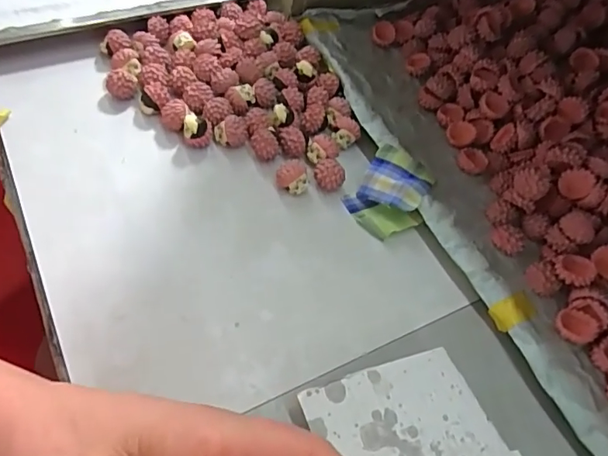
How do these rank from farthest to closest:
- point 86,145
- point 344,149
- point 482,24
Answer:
point 482,24 → point 344,149 → point 86,145

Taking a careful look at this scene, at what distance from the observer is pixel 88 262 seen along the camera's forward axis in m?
0.270

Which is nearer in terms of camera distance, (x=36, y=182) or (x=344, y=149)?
(x=36, y=182)

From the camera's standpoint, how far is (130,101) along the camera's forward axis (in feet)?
1.133

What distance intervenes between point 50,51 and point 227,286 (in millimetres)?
236

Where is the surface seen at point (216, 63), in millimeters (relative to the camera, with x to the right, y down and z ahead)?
(-65, -123, 362)

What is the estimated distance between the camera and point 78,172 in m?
0.308

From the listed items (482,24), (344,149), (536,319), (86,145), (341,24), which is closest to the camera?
(536,319)

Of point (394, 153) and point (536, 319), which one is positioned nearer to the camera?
point (536, 319)

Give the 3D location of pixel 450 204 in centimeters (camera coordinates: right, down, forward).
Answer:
(9.5, -1.5, 32.3)

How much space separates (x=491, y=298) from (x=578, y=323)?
0.153 ft

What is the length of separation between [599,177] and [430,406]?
0.183 metres

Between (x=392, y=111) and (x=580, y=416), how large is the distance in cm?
22.6

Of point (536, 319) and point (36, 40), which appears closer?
point (536, 319)

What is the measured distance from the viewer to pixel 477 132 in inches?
14.26

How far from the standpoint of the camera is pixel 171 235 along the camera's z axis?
289 millimetres

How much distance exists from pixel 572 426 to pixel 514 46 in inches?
10.60

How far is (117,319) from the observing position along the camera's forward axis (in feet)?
0.830

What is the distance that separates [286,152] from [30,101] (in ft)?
0.607

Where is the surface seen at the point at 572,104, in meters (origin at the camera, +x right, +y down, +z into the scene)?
(0.183, -0.084, 0.343)

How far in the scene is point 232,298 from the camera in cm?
27.1

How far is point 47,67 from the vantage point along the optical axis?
13.95 inches

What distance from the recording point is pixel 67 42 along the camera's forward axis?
36.3 centimetres
